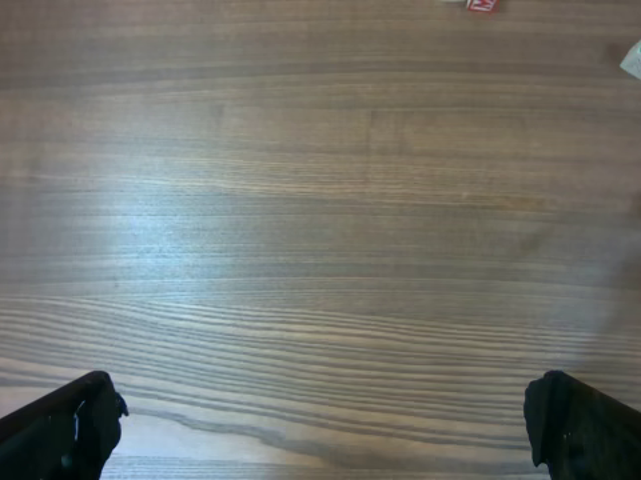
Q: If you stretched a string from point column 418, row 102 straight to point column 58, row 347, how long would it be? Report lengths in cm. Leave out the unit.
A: 46.9
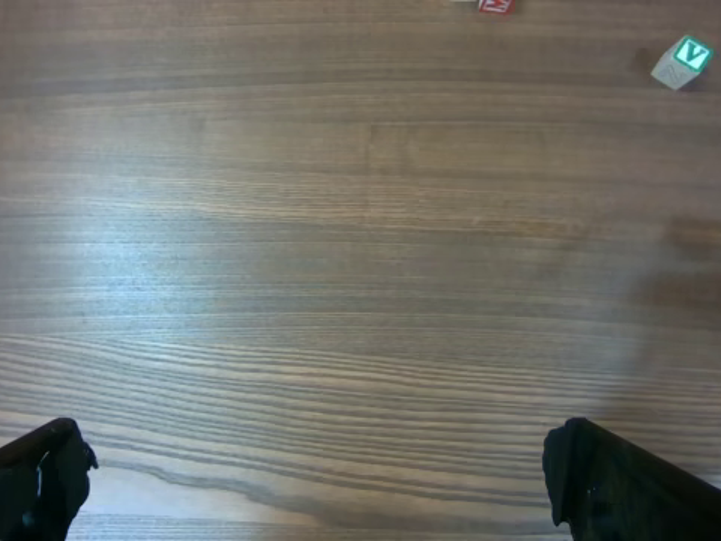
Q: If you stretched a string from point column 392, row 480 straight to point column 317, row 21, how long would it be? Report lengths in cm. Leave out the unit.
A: 45.3
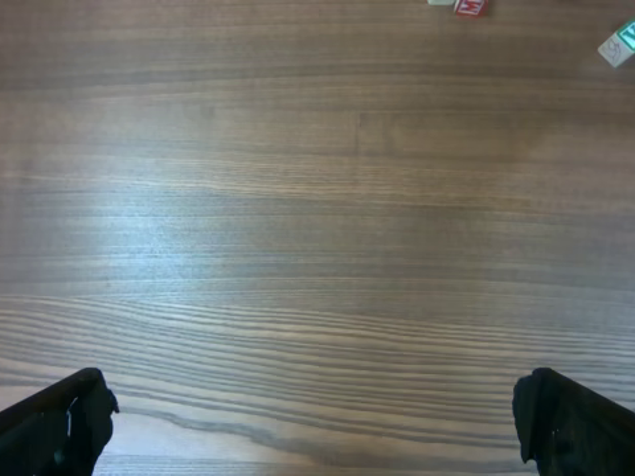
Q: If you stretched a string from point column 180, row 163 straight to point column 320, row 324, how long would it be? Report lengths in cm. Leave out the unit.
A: 23.6
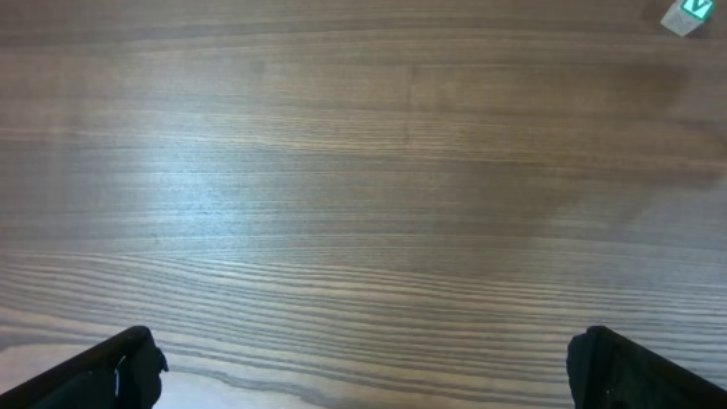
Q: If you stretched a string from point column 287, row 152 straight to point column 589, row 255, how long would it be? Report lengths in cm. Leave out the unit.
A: 33.4
